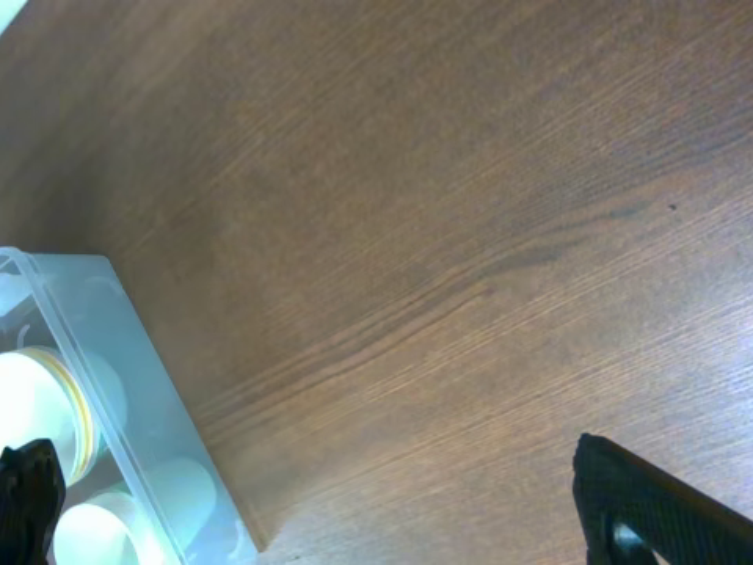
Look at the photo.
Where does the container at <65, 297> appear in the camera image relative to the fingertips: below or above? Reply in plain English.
In the camera image, the container at <65, 297> is above the fingertips.
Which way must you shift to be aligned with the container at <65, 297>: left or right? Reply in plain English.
Pretty sure it's left.
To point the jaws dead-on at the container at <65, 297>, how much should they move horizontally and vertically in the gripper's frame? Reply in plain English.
Move the gripper 179 mm left and 95 mm down.
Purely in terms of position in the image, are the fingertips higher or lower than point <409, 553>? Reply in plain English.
In the image, the fingertips appear higher than point <409, 553>.
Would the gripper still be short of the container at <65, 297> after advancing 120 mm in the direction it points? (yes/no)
yes
